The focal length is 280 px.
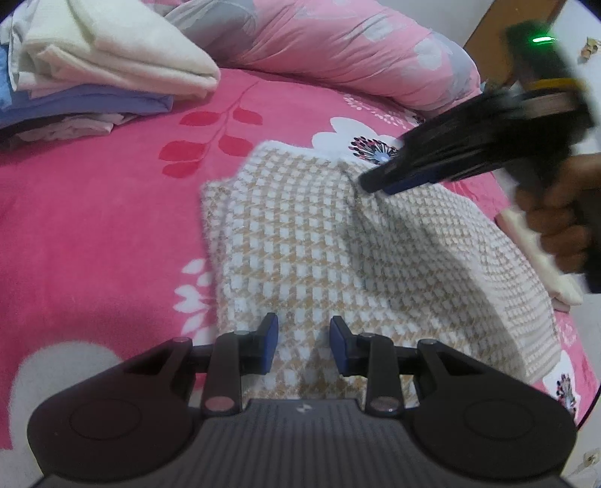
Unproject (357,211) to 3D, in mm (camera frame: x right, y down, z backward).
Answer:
(46, -39, -233)

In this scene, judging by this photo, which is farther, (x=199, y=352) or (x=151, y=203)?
(x=151, y=203)

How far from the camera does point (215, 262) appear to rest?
0.19 metres

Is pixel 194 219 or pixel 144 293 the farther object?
pixel 194 219

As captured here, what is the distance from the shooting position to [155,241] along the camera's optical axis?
191mm

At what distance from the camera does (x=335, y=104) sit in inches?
19.73

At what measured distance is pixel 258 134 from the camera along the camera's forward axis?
0.35 m

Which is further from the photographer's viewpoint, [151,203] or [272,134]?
[272,134]

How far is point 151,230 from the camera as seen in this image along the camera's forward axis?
0.20m

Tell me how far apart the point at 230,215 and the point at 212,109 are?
0.25m

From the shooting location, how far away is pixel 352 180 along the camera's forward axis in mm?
262

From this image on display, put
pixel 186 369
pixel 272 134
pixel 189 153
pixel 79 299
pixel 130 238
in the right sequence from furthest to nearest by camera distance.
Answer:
pixel 272 134 > pixel 189 153 > pixel 130 238 > pixel 79 299 > pixel 186 369

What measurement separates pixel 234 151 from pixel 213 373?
0.28 meters

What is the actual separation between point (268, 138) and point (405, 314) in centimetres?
28.3

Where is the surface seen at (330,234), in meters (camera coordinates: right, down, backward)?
(0.020, -0.017, -0.206)

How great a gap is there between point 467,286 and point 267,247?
187mm

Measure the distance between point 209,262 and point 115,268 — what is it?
7.2cm

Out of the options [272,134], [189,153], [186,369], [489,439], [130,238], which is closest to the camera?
[489,439]

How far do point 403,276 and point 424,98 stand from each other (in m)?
0.57

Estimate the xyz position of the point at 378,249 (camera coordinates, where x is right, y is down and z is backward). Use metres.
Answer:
(0.059, -0.006, -0.215)

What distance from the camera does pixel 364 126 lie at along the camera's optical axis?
49.2 centimetres

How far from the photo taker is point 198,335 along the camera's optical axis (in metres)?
0.16

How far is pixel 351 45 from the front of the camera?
17.09 inches
